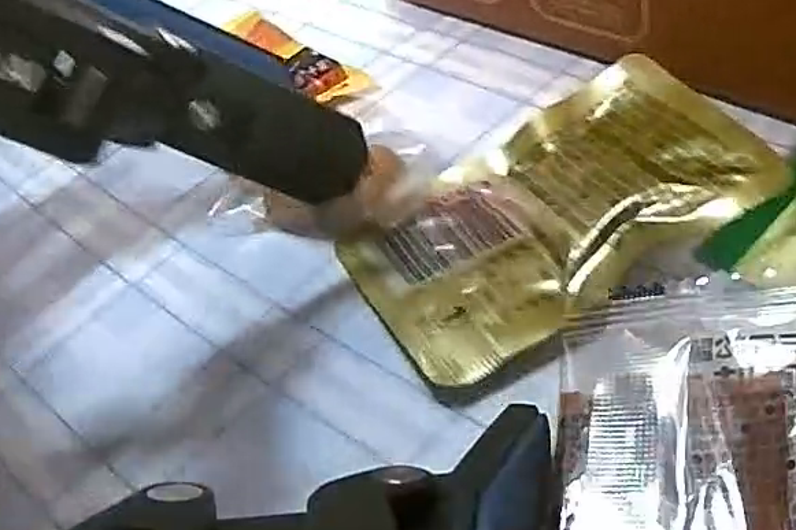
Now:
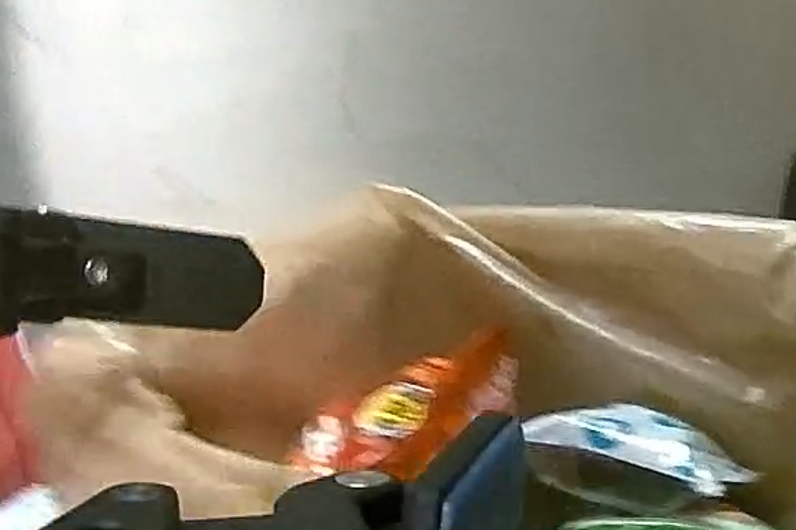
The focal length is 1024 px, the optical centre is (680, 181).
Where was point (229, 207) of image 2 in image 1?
out of view
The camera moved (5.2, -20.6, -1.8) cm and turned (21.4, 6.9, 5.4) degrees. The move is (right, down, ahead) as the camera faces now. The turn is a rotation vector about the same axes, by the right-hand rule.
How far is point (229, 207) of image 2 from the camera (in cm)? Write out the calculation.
Match in image 1: out of view, so can't triangulate
Depth: about 117.0 cm
